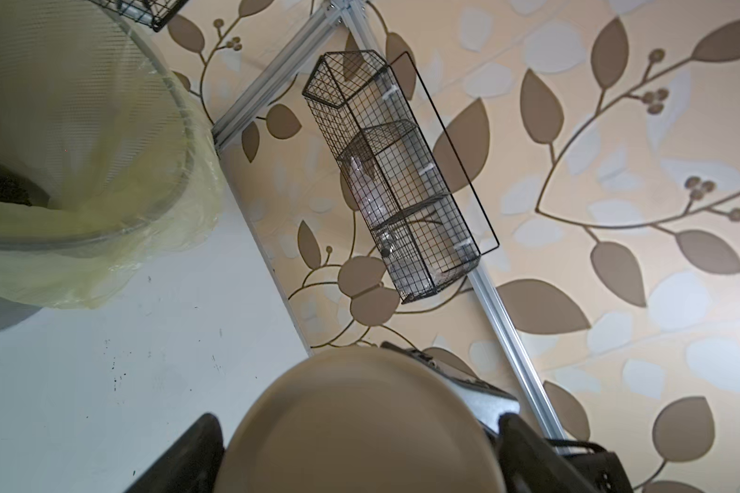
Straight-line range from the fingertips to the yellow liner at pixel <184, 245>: 27 centimetres.
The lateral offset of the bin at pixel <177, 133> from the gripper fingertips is 18 centimetres to the left.
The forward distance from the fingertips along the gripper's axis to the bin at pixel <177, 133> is 26 centimetres.
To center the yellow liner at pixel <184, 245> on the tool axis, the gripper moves 17 centimetres to the left and 4 centimetres down.
